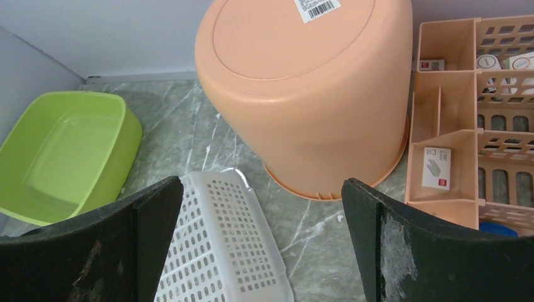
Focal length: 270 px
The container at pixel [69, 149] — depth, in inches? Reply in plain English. The range from the camera to the container at pixel [69, 149] is 25.8 inches.
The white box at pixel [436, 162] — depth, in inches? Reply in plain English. The range from the camera to the white box at pixel [436, 162] is 13.5 inches.
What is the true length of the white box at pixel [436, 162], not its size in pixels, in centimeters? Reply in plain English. A ruler laid along the white box at pixel [436, 162] would read about 5.1 centimeters.
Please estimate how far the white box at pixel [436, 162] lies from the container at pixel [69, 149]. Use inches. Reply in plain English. Between the white box at pixel [436, 162] and the container at pixel [69, 149], the distance is 30.1 inches.
